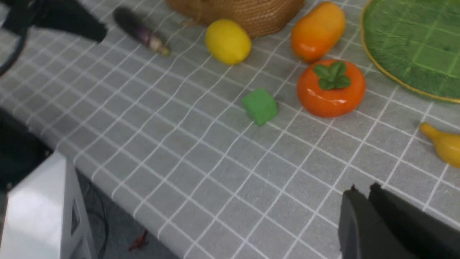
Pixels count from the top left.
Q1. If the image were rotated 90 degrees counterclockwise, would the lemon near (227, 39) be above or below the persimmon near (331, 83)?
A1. below

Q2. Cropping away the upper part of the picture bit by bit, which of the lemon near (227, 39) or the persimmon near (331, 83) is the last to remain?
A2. the persimmon

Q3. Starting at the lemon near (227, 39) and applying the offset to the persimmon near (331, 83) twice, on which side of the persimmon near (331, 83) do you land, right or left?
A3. right

